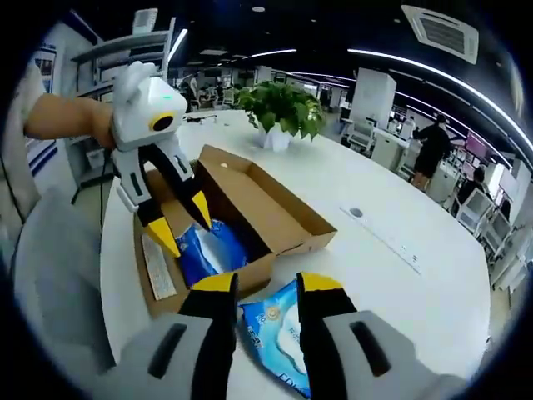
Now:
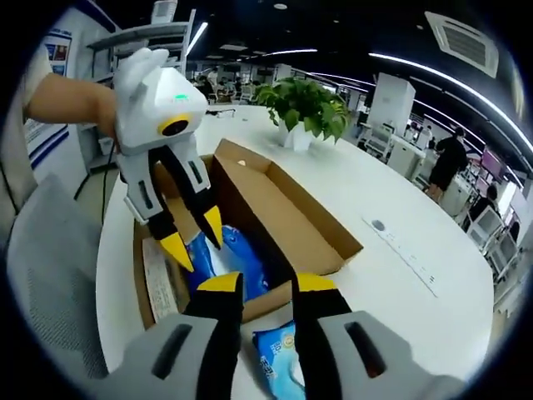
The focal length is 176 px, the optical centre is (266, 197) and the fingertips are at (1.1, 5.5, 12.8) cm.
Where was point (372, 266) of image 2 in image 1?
[350, 247]
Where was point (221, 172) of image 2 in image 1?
[206, 174]
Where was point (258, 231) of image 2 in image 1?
[239, 220]
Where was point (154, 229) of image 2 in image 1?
[143, 216]
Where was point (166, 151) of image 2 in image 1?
[154, 148]
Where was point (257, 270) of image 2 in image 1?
[240, 252]
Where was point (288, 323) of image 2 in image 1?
[271, 296]
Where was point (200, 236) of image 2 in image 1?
[191, 228]
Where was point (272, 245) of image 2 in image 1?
[251, 230]
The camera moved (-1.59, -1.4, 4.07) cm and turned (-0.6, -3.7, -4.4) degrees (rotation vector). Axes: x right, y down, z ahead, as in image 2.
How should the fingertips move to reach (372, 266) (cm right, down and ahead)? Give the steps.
In image 1: (350, 247)
Lens distortion: too large to triangulate
Depth ≈ 27.5 cm
Right of the camera ≈ 20.4 cm
Down from the camera ≈ 13.3 cm
Offset = (right, down, depth) - fingertips = (20.4, 13.3, 27.5) - (1.1, 5.5, 12.8) = (19.3, 7.8, 14.7) cm
Is that point where the fingertips would close? no
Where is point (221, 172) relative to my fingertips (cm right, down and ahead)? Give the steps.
In image 1: (206, 174)
Lens distortion: small
Without the rotation = (206, 174) rotated by (0.6, 3.7, 4.4) degrees = (220, 169)
Parallax in y = 169 - 172 = -3 px, too small to triangulate
Depth ≈ 30.6 cm
Right of the camera ≈ -8.0 cm
Down from the camera ≈ -4.3 cm
Offset = (right, down, depth) - fingertips = (-8.0, -4.3, 30.6) - (1.1, 5.5, 12.8) = (-9.1, -9.8, 17.8) cm
Is that point where the fingertips would close? no
